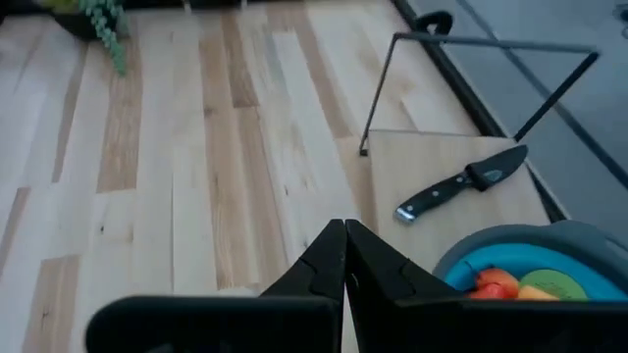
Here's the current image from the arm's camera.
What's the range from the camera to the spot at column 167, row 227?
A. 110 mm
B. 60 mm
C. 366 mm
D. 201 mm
C
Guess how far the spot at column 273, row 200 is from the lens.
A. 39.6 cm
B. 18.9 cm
A
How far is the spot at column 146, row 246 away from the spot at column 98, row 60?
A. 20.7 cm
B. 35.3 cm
B
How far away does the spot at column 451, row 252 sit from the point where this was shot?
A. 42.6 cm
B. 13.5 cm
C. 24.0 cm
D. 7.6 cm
C
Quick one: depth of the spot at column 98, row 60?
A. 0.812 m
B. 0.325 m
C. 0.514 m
C
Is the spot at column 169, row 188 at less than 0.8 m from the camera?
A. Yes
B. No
A
